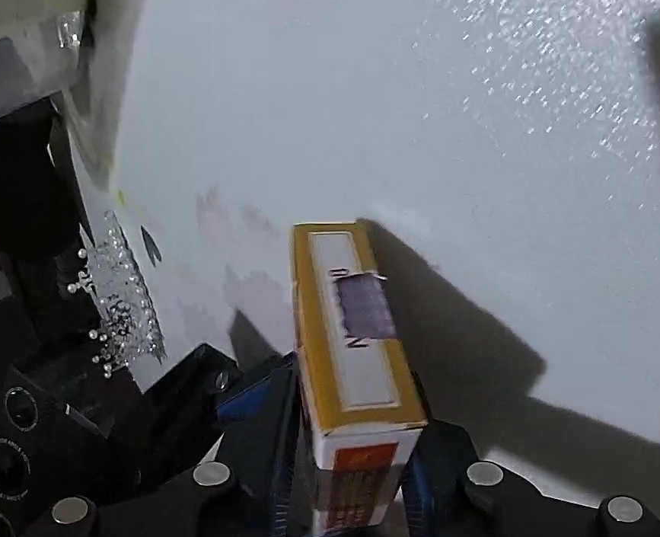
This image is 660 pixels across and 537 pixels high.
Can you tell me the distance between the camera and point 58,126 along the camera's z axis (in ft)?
1.265

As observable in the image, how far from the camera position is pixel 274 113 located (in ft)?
0.369

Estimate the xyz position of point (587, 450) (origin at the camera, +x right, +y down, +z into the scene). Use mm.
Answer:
(50, 36, 77)

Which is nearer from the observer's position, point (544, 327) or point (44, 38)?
point (544, 327)

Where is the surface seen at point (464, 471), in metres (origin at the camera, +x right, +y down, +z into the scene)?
(0.024, 0.037, 0.077)

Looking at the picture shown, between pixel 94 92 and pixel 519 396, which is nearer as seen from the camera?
pixel 519 396

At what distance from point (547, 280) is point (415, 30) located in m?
0.048

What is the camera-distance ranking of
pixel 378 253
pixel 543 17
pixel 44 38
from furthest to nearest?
pixel 44 38
pixel 378 253
pixel 543 17

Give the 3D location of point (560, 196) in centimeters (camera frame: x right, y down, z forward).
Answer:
(3.5, -1.1, 6.5)

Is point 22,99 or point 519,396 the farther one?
point 22,99

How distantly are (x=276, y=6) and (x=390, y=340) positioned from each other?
78 mm

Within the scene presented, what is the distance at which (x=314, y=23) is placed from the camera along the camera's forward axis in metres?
0.089

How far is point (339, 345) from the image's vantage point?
3.29 inches

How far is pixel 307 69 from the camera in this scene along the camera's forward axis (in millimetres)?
97

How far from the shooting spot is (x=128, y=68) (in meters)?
0.181

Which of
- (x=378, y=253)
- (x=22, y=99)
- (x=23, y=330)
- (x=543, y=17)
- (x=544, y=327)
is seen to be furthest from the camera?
(x=23, y=330)

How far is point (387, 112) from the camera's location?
0.085 m

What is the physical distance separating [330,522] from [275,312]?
0.245 ft

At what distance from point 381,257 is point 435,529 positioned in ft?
0.192

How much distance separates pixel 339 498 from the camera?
90 millimetres

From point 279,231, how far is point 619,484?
4.22 inches

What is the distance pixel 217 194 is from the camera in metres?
0.155

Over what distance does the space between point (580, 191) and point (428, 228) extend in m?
0.033
